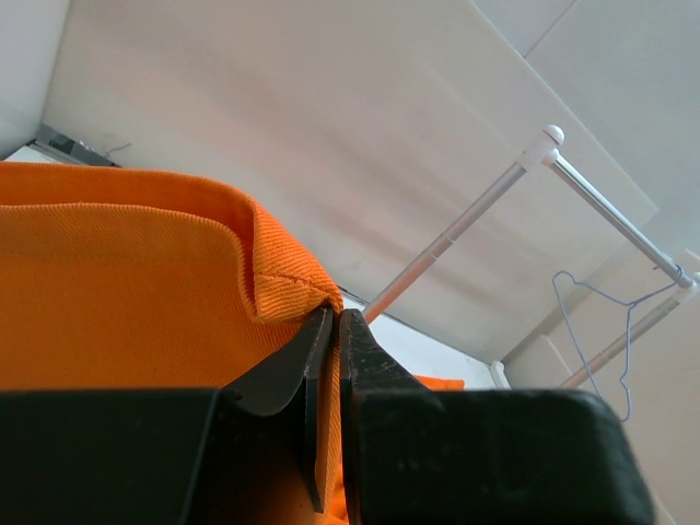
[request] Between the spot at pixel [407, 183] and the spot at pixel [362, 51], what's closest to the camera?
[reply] That's the spot at pixel [362, 51].
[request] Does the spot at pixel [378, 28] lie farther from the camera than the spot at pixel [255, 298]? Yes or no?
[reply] Yes
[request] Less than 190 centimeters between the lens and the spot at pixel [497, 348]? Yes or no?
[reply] Yes
